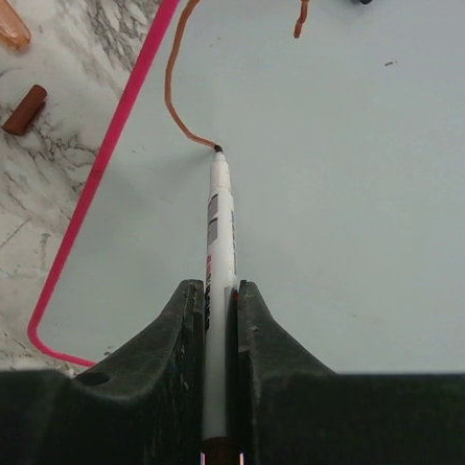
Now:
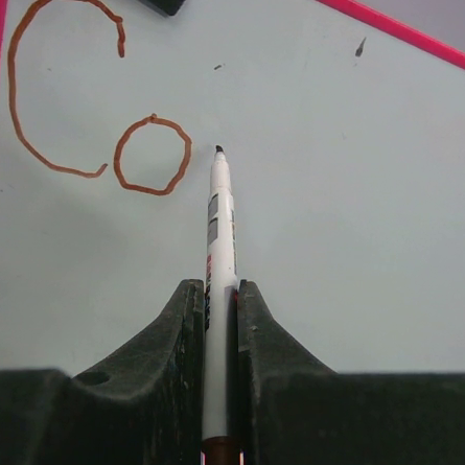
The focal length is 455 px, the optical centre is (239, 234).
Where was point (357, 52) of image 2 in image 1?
out of view
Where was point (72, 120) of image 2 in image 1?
[224, 93]
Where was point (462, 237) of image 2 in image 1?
out of view
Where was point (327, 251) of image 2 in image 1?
[429, 258]
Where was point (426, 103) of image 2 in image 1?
out of view
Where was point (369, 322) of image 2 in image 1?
[443, 328]
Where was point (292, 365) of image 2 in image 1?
on the gripper
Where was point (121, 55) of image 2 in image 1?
[296, 36]
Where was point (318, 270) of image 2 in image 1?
[414, 274]
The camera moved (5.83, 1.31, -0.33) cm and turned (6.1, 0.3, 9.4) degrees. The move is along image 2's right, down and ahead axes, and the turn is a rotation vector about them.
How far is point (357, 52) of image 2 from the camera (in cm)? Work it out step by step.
In image 1: out of view, so can't triangulate
Depth by eye ≈ 19.6 cm
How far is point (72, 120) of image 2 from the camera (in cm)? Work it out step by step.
In image 1: (224, 93)
Lens distortion: small
With the camera's turn undone = (224, 93) rotated by (-6.1, -0.3, -9.4) degrees = (204, 149)
Shift in x = 204 − 72 = 132 px
Pixels from centre = 204 − 239 = -35 px
Depth = (focal length × move right − pixels from centre × move ahead) ÷ shift = (455 × 5.83 − (-35) × (-0.33)) ÷ 132 = (2652.65 − 11.55) ÷ 132 = 2641.1 ÷ 132 = 20.0 cm
